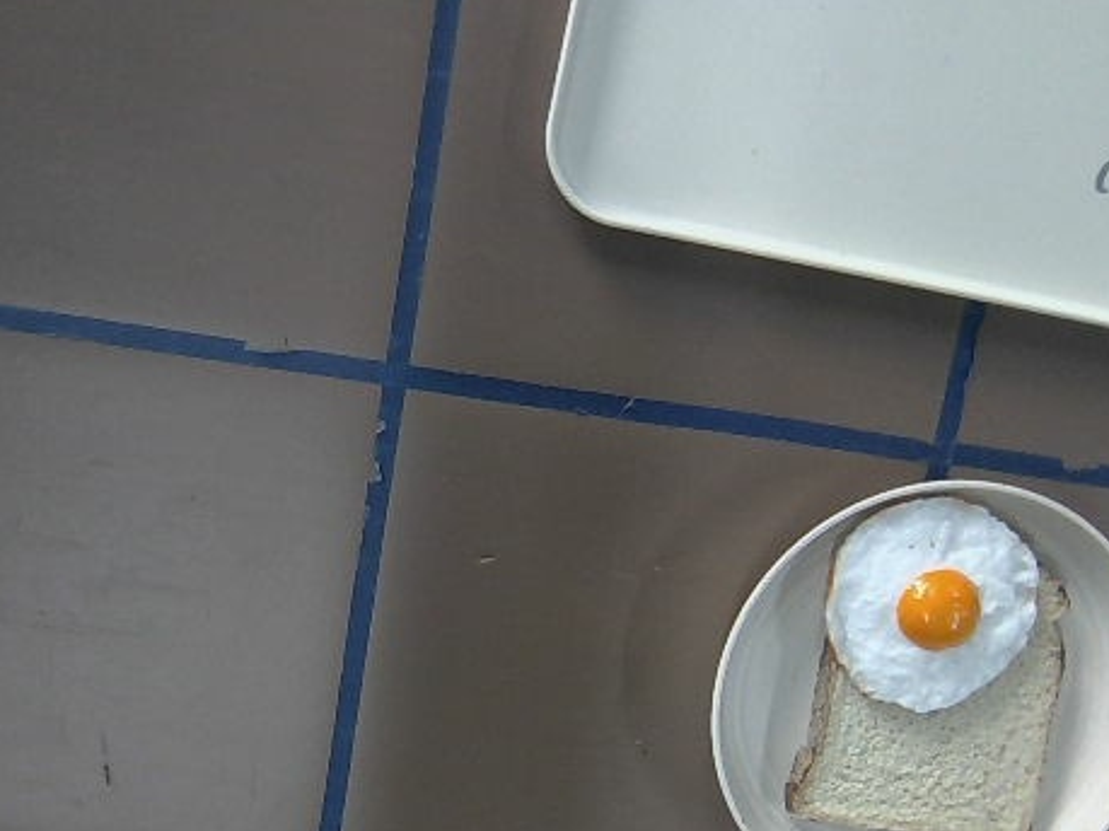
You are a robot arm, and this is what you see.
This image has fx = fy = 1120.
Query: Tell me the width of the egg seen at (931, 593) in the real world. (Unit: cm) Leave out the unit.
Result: 9.0
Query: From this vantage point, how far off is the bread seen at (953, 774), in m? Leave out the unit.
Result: 0.496
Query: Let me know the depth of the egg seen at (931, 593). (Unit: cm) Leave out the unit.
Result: 46.5
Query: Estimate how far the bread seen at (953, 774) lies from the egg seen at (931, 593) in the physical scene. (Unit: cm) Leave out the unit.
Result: 9.0
